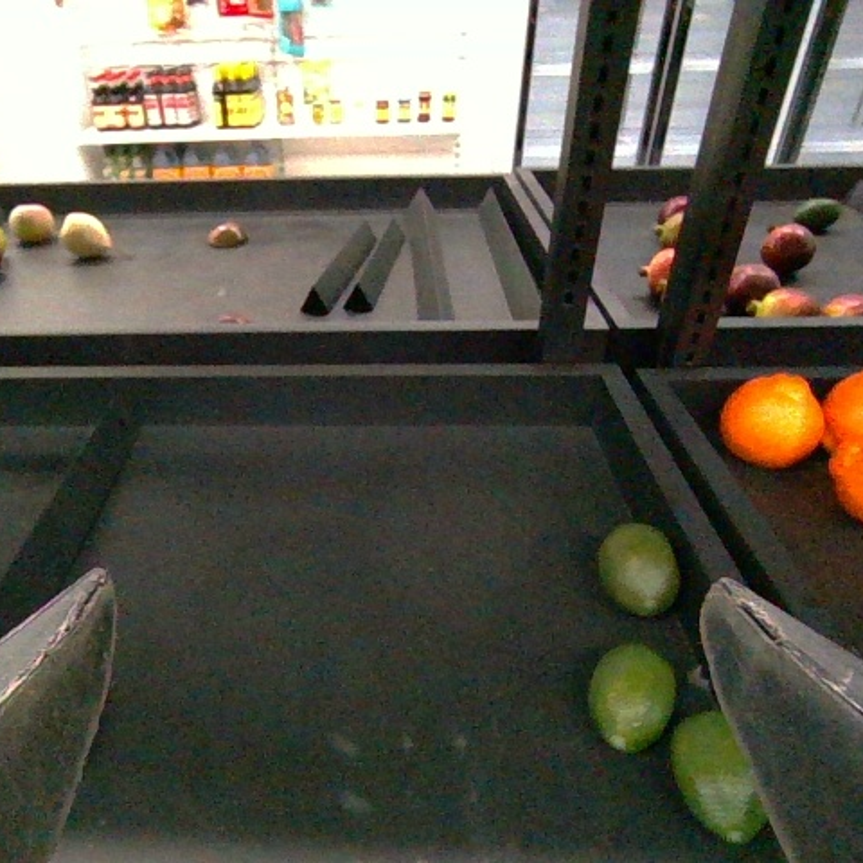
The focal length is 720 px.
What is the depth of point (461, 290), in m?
1.179
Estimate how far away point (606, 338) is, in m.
0.893
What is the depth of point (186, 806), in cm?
48.2
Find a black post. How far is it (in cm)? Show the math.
Location: (763, 45)
Edge pixels: (692, 172), (753, 187)
Span in pixels = sqrt((753 - 692)^2 + (187 - 172)^2) = 63 px
Real span ≈ 6.0 cm
Depth = focal length * real span / span in pixels = 720 * 6.0 / 63 = 68.6 cm
